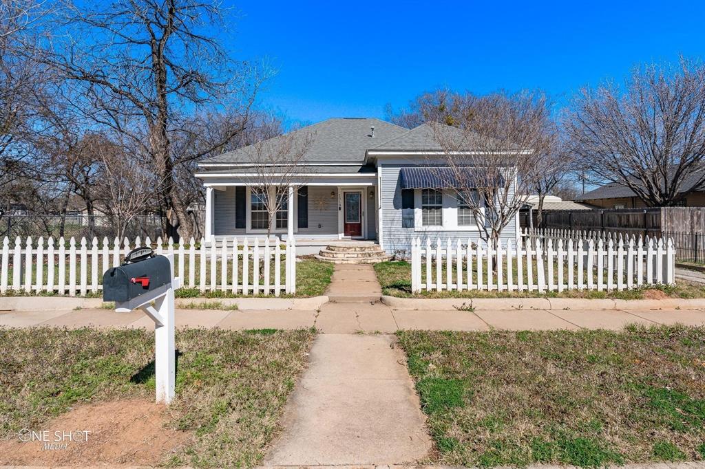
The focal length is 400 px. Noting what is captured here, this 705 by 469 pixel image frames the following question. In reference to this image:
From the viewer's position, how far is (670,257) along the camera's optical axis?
26.9ft

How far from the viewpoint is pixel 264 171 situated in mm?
11914

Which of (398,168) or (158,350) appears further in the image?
(398,168)

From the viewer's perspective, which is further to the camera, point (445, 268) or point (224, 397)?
point (445, 268)

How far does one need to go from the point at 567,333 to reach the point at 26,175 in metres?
18.5

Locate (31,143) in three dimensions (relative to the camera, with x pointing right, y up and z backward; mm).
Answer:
(-11351, 3224, -13984)

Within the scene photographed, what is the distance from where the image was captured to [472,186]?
34.8ft

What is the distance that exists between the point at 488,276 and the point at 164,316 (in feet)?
20.4

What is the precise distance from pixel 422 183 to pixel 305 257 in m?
4.90

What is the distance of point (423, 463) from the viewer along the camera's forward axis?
8.77 feet

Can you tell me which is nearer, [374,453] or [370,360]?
[374,453]

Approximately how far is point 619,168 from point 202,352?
2065 cm

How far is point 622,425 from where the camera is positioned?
10.1ft

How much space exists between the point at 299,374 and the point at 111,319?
394 cm

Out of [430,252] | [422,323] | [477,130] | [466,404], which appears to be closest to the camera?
[466,404]

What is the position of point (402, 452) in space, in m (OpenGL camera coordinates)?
(0.35, -1.55, -2.81)

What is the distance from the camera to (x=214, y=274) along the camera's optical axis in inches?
308

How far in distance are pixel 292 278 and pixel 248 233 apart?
9874 millimetres

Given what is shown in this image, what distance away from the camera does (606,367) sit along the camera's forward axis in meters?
4.26

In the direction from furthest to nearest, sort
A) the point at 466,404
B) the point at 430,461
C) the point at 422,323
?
the point at 422,323
the point at 466,404
the point at 430,461

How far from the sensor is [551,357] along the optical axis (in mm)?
4598

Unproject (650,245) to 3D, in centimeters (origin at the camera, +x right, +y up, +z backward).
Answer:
(613, -22, -812)

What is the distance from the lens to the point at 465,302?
23.9 ft
